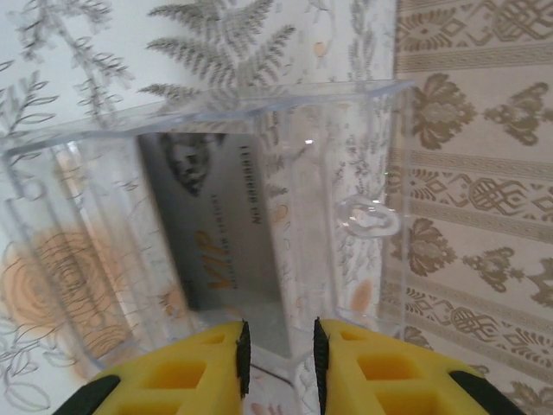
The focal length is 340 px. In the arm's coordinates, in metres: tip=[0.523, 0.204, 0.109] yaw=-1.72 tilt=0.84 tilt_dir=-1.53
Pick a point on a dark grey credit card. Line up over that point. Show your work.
Dark grey credit card: at (217, 225)
Spot straight below the gripper: (131, 249)
Offset right in the image ≈ 0.007 m
Offset up in the image ≈ 0.022 m
Image right, in the arm's axes = (cos(yaw), sin(yaw)) = (cos(-1.72), sin(-1.72)) = (-0.149, -0.989)
Image up, in the arm's axes = (-sin(yaw), cos(yaw)) = (0.989, -0.149)
Move = offset right · image right + offset up · image up = 0.007 · (-0.149, -0.989) + 0.022 · (0.989, -0.149) = (0.021, -0.010) m
Goal = tip + move = (0.523, 0.204) + (0.021, -0.010) = (0.544, 0.194) m
Distance to move = √(0.021² + (-0.010)²) = 0.023 m
Lined up already (within 0.02 m)? 0.023 ≥ 0.02, so no
